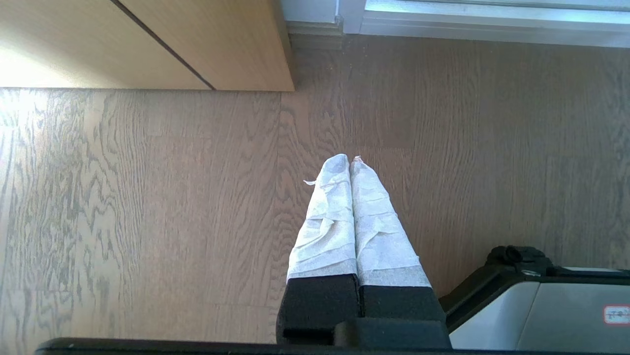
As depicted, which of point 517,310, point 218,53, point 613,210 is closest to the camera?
point 517,310

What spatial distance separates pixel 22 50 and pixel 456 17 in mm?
700

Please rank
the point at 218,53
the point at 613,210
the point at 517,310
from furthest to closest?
1. the point at 613,210
2. the point at 218,53
3. the point at 517,310

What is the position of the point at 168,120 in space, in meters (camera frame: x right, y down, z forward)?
(-0.296, -0.123, 0.645)

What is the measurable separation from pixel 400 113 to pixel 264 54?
31.0 centimetres

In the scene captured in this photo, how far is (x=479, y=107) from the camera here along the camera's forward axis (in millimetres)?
639

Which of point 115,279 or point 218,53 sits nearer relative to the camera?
point 218,53

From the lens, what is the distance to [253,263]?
0.647 m

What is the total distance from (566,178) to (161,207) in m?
0.818

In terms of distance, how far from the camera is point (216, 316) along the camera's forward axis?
0.650 m

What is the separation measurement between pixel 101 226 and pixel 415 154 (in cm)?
65.6

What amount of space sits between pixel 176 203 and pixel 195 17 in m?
0.395

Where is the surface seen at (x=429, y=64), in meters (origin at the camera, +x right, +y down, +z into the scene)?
(0.232, -0.234, 0.642)

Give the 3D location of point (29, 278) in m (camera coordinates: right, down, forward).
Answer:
(-0.592, 0.203, 0.660)

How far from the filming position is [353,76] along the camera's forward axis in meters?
0.644

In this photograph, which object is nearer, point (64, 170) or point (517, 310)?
point (517, 310)

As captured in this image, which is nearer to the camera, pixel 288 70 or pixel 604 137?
pixel 288 70

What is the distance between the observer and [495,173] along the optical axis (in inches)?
25.09

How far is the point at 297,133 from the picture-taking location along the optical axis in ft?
2.120

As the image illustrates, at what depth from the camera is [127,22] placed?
1.223ft

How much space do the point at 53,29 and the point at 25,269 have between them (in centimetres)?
53.3

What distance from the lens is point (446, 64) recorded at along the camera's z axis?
64.1 centimetres

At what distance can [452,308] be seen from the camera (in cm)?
41.6
